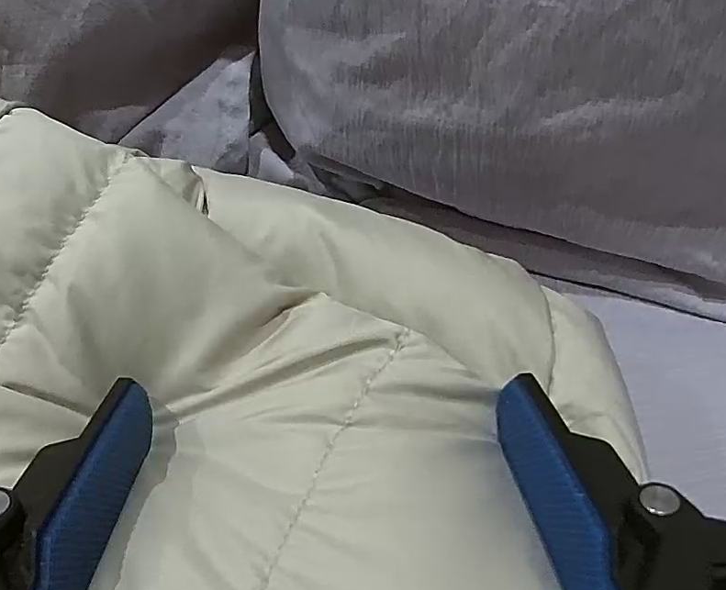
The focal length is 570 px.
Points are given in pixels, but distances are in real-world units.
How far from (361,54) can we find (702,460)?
0.179m

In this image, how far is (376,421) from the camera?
10.9 cm

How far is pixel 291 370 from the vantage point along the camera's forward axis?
117mm

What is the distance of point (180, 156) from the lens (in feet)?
0.756

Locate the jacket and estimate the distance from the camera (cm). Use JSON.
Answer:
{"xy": [237, 344], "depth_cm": 12.1}

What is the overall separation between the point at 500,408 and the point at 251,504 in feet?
0.172

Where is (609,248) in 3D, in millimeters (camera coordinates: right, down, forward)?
(93, -16, 198)

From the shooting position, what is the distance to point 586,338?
0.134 metres

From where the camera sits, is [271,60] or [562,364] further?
[271,60]

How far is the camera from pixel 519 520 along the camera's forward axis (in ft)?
0.305

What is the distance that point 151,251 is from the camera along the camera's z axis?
11.9 centimetres

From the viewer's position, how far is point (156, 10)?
205 millimetres

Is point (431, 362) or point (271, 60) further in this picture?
point (271, 60)

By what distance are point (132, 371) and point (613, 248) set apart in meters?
0.170

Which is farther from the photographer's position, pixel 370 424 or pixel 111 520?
pixel 370 424

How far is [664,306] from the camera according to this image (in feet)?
0.671

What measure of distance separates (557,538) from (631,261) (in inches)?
5.88

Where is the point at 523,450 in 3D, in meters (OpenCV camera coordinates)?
(0.030, 0.029, 0.100)
